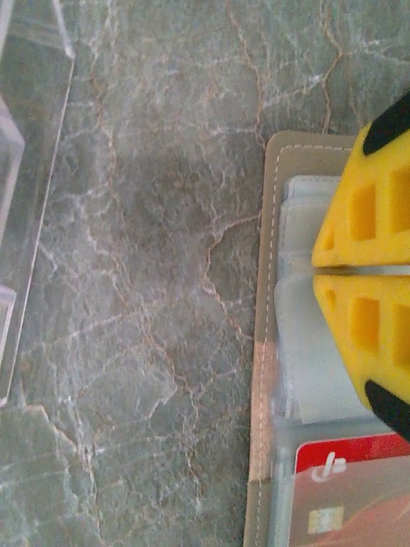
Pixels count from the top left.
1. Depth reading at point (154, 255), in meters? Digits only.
0.090
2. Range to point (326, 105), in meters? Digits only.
0.091
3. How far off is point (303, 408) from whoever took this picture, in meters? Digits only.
0.094
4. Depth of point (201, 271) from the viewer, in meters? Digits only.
0.093
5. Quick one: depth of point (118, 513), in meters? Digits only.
0.101
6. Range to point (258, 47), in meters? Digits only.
0.086
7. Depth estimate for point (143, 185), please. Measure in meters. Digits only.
0.087
